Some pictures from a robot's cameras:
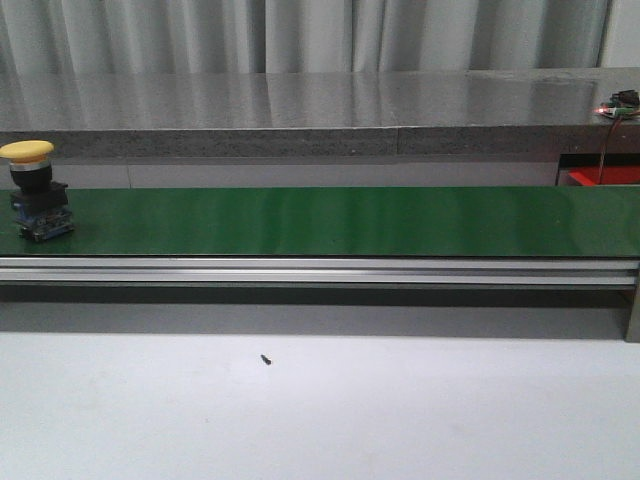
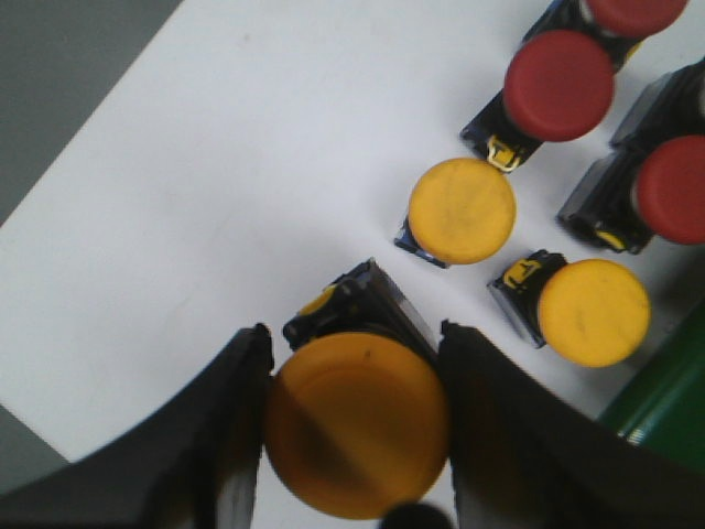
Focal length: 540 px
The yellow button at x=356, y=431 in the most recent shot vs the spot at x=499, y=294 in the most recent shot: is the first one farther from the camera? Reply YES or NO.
NO
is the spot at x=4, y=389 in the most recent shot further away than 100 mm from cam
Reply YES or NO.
YES
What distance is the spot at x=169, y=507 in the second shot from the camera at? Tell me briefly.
Approximately 61 mm.
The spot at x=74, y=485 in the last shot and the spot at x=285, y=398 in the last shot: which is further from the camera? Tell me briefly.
I think the spot at x=285, y=398 in the last shot.
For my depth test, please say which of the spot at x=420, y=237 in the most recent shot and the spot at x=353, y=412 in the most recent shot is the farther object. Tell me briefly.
Farther: the spot at x=420, y=237 in the most recent shot
